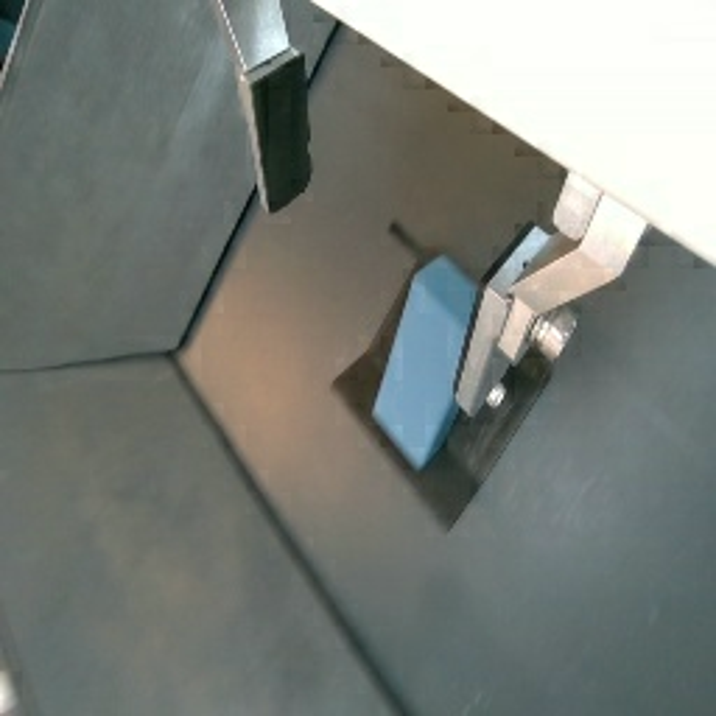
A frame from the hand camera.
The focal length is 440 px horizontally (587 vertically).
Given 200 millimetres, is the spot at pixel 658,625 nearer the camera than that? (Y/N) N
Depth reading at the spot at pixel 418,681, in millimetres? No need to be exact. Roughly 340 millimetres
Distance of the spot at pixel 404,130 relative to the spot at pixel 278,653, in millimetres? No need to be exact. Roughly 336 millimetres
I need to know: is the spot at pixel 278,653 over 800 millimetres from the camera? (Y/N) N
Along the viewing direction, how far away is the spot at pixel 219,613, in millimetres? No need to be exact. Roughly 355 millimetres
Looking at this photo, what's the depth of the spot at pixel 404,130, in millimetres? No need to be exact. Roughly 362 millimetres
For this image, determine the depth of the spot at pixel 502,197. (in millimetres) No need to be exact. Roughly 327 millimetres
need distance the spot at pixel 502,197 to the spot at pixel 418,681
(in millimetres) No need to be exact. Roughly 288 millimetres
